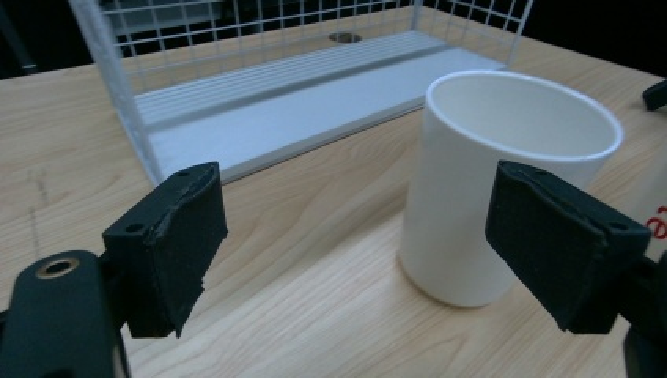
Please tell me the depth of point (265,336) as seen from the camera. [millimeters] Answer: 170 millimeters
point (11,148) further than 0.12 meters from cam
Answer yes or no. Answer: yes
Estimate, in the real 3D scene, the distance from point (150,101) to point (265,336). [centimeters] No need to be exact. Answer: 26 centimeters
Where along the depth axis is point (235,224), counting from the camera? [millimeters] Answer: 224 millimeters
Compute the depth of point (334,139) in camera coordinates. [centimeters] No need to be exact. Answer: 30 centimeters
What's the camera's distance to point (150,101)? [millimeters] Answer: 326 millimeters
